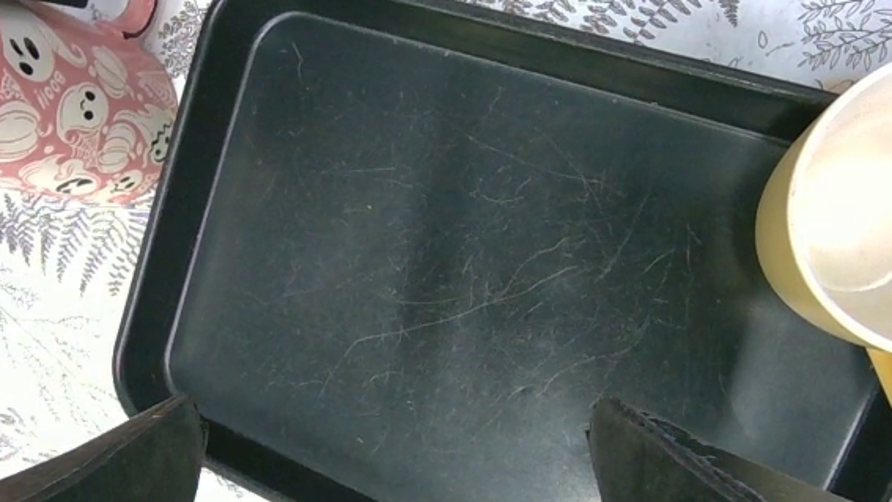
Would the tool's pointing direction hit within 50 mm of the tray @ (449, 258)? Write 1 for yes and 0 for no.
0
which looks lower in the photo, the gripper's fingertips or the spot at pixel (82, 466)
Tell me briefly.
The spot at pixel (82, 466) is lower in the photo.
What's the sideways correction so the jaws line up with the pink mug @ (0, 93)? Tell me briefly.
My estimate is 153 mm left.
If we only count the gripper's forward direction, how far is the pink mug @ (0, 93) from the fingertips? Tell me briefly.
Around 155 mm forward.
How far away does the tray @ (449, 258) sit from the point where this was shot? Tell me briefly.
It's roughly 317 mm from the lens.
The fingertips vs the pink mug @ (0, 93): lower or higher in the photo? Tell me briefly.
In the photo, the fingertips appear lower than the pink mug @ (0, 93).
